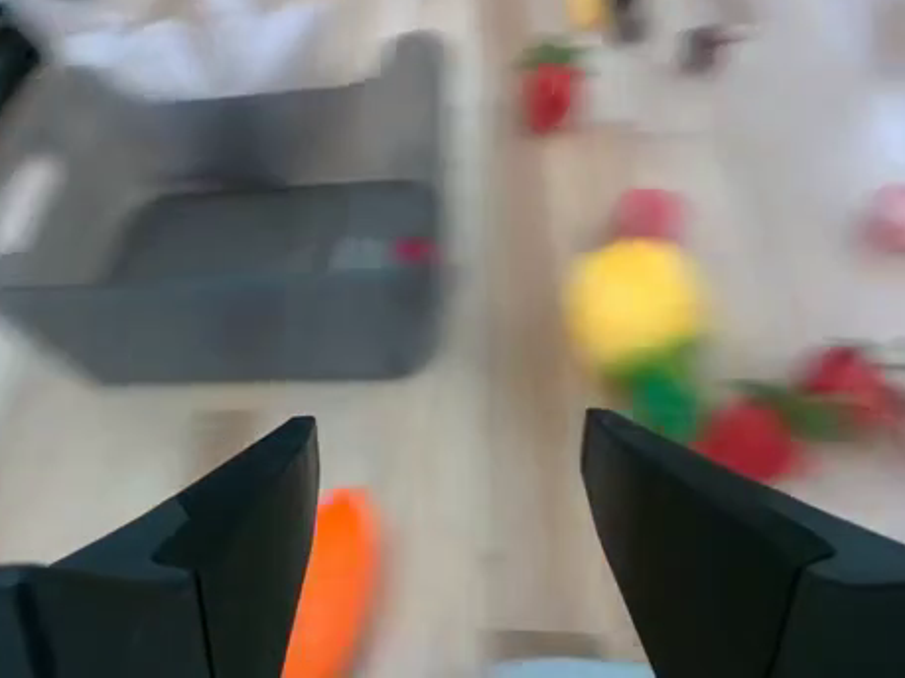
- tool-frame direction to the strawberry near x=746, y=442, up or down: down
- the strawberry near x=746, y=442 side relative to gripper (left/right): right
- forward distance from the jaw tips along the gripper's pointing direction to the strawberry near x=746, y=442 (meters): 0.099
